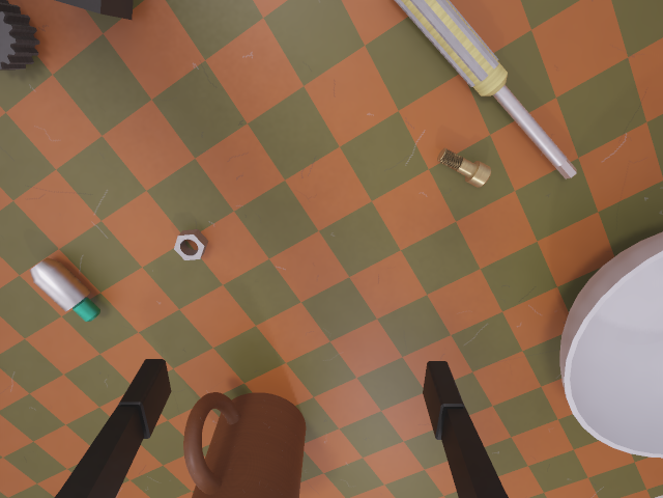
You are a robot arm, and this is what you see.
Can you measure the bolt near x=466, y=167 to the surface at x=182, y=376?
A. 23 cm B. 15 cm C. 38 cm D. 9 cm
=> A
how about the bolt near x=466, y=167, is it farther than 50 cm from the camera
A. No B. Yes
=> A
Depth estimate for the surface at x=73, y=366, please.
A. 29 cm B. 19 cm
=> A
